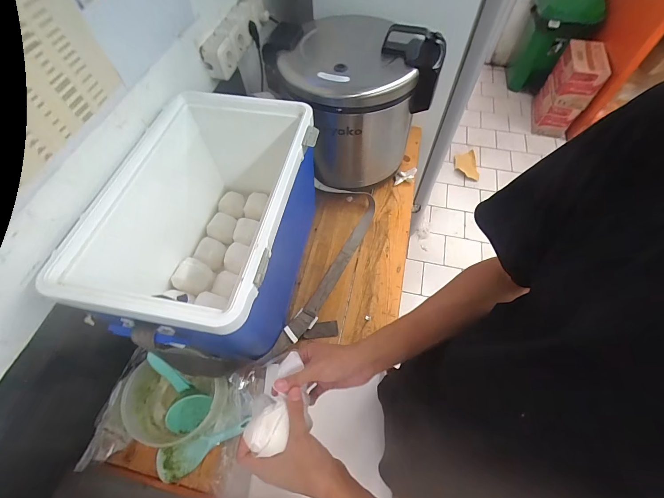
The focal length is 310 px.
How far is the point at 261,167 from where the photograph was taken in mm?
817

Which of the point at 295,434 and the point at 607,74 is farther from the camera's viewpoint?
the point at 607,74

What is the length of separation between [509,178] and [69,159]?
7.092 feet

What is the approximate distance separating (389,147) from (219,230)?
506 mm

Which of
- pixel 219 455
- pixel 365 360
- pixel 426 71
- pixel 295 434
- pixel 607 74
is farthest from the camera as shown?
pixel 607 74

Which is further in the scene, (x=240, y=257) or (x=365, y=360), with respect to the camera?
(x=240, y=257)

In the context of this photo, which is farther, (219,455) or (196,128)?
(196,128)

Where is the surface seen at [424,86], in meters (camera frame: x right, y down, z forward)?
(0.224, -0.390, 0.741)

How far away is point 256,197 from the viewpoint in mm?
839

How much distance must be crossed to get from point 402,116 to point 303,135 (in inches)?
11.88

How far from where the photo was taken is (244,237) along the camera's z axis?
78.2cm

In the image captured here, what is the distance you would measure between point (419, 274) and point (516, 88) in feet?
4.953

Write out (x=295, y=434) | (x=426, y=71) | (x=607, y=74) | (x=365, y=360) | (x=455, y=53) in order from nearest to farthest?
(x=295, y=434) → (x=365, y=360) → (x=426, y=71) → (x=455, y=53) → (x=607, y=74)

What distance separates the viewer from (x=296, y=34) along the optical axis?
2.675ft

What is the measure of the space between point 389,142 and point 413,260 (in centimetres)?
91.3

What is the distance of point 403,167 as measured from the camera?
40.35 inches

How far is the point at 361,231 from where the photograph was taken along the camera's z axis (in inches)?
35.47

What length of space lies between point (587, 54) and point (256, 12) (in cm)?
190.6

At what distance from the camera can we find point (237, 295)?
43.3 cm

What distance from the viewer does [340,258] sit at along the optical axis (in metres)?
0.843

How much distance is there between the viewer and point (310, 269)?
0.833 metres

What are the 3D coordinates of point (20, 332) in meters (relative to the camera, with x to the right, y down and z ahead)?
(-0.466, 0.125, 0.460)

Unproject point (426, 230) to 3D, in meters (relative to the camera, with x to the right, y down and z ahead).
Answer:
(0.520, -0.103, 1.689)
